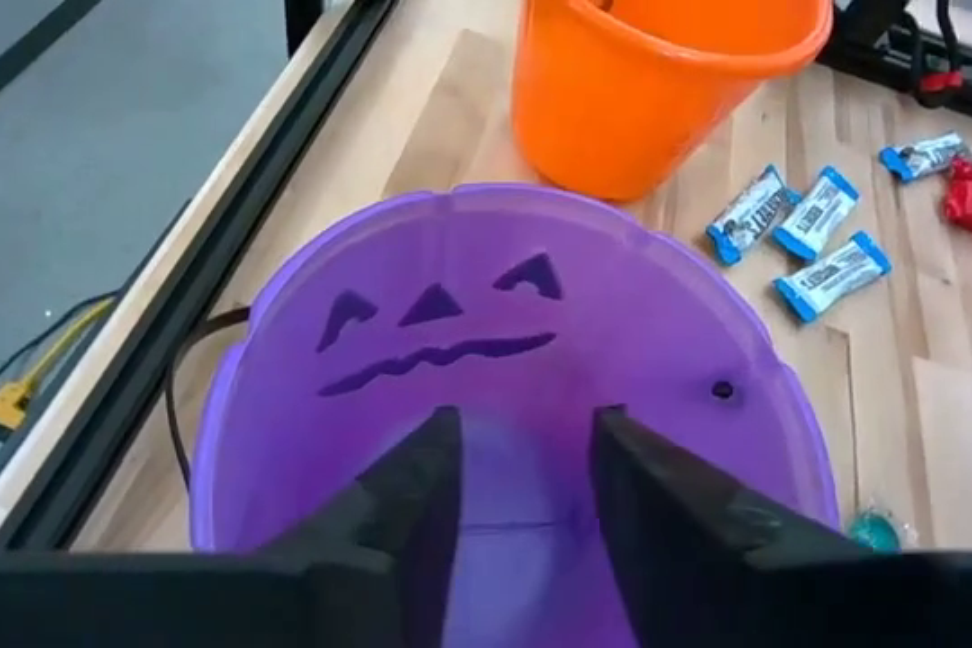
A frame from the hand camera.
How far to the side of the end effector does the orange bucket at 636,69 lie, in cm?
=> 6.2 cm to the right
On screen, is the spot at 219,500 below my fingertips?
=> yes
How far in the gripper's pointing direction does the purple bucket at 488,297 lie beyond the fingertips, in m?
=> 0.134 m
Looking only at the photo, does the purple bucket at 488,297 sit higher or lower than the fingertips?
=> higher
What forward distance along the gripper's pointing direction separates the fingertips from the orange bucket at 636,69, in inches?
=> 7.5 in
